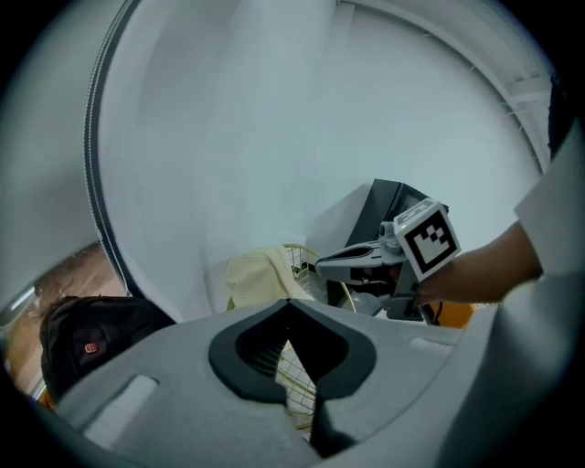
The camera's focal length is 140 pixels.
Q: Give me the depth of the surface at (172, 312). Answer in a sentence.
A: From the lens, the surface at (172, 312) is about 9.7 inches away.
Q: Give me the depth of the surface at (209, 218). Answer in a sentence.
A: From the lens, the surface at (209, 218) is about 11.3 inches away.
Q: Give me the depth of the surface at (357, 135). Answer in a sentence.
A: From the lens, the surface at (357, 135) is about 32.4 inches away.
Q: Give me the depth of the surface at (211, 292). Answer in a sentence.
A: From the lens, the surface at (211, 292) is about 13.5 inches away.
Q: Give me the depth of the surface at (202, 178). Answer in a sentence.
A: From the lens, the surface at (202, 178) is about 9.1 inches away.
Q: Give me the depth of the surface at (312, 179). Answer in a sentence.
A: From the lens, the surface at (312, 179) is about 39.8 inches away.
